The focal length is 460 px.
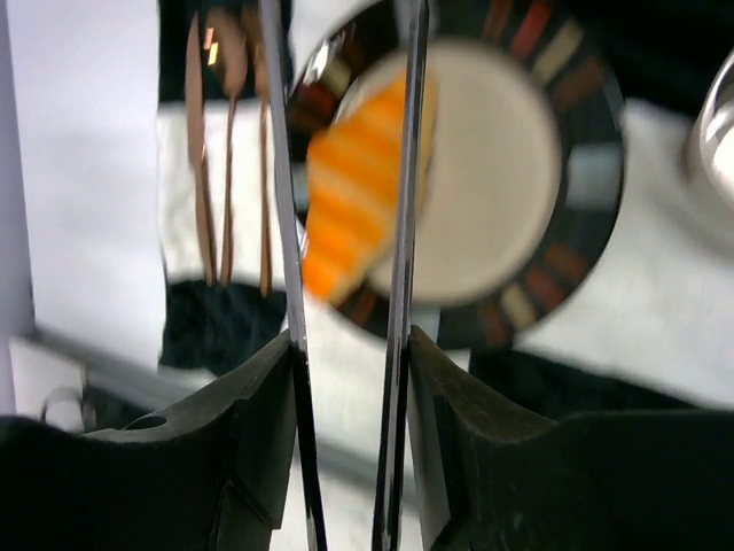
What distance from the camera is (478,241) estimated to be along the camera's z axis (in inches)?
10.83

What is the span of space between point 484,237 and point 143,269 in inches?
14.07

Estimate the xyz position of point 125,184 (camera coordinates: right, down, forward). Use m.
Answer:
(-0.248, -0.096, 0.458)

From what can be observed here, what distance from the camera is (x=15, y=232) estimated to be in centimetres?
61.1

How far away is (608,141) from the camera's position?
0.220 meters

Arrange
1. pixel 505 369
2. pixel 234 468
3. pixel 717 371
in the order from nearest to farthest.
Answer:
pixel 234 468 < pixel 717 371 < pixel 505 369

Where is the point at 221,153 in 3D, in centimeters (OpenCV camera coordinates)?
(-12.3, -10.4, 37.6)

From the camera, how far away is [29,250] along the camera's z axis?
24.69 inches

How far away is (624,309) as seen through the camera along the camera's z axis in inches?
9.65

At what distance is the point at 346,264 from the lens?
282 mm

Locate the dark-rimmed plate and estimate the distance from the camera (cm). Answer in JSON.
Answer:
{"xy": [574, 184], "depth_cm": 23.7}

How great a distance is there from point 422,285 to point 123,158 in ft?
1.140

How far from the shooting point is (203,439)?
0.209 feet

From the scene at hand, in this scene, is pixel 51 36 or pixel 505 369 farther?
pixel 51 36

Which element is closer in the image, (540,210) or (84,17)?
(540,210)

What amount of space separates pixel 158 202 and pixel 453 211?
0.887 feet

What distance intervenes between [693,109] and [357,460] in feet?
1.043

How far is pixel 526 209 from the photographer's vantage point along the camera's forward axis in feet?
0.843

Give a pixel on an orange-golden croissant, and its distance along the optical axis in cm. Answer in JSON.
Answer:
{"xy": [350, 212], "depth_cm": 26.4}
